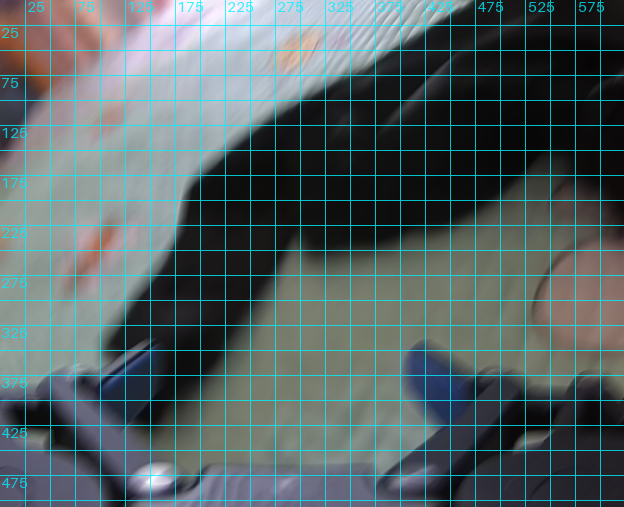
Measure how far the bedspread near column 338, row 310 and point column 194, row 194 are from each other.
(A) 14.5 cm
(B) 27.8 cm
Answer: A
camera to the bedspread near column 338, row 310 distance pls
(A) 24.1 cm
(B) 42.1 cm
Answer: A
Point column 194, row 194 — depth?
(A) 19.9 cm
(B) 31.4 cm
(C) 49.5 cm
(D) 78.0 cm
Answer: B
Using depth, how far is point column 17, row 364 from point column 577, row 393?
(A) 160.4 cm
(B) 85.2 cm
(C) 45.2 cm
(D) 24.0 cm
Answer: C
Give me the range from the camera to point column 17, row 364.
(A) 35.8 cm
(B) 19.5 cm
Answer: A
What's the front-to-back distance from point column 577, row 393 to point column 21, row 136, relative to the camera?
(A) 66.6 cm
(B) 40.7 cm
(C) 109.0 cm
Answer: C
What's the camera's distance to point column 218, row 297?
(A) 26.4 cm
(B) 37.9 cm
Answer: A
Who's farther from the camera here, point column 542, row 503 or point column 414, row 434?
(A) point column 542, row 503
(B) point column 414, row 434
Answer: B
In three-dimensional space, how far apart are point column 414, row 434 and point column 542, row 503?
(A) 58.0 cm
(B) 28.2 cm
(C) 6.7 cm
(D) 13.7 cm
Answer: D
